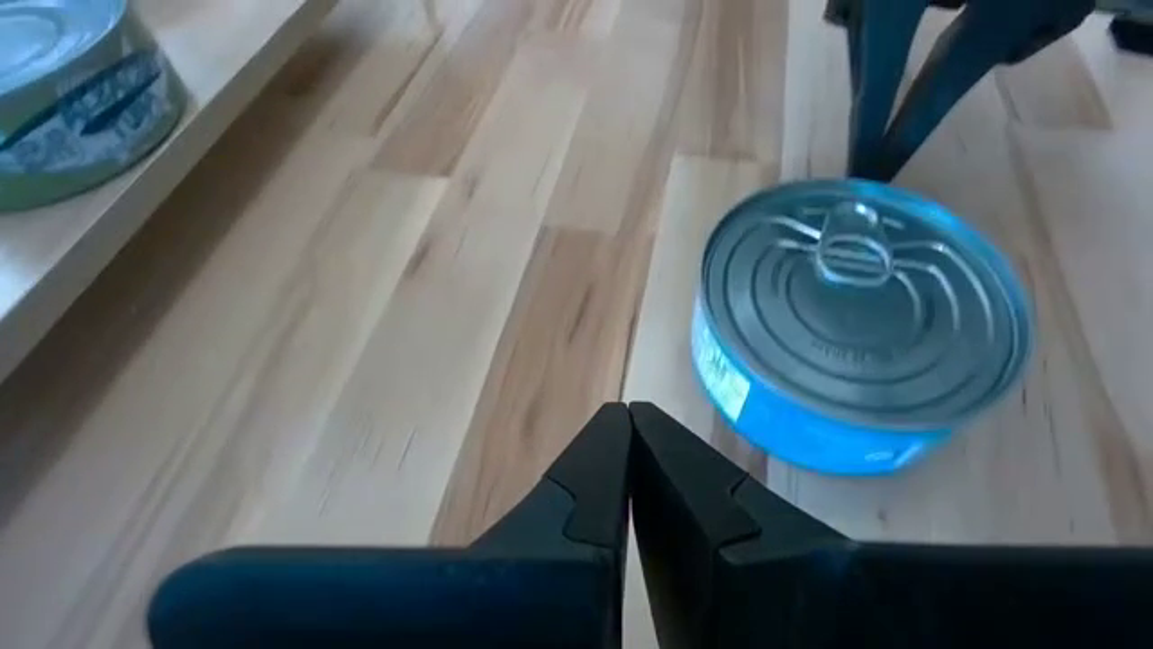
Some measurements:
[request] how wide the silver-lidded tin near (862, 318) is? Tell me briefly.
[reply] Maybe 0.082 m.
